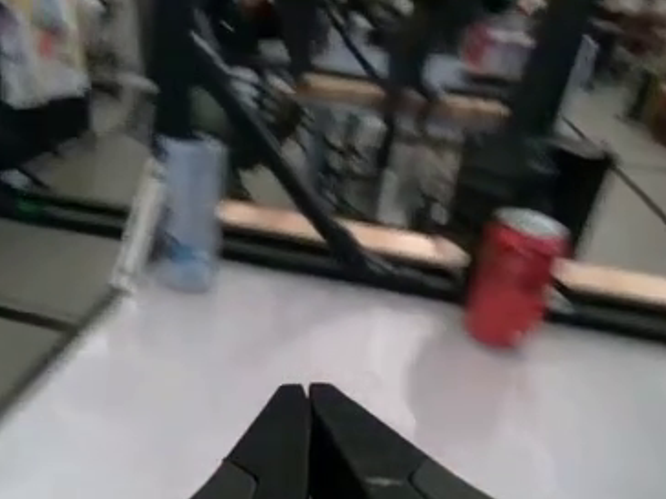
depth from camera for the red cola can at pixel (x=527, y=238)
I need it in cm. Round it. 52cm
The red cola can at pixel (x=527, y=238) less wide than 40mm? no
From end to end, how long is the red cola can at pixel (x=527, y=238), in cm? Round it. 14cm
